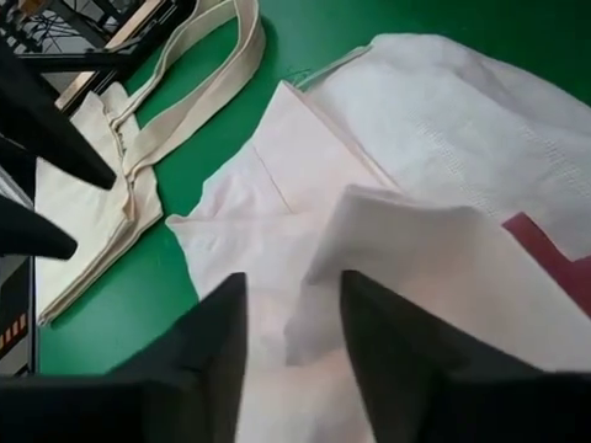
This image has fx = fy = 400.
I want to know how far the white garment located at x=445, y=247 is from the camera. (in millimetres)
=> 128 mm
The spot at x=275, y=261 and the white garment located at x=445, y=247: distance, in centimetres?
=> 9.3 cm
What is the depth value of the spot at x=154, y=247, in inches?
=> 13.8 in
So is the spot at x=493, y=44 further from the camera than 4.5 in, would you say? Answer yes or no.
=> yes
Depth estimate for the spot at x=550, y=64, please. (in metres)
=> 0.237 m
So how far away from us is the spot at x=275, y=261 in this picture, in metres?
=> 0.201 m
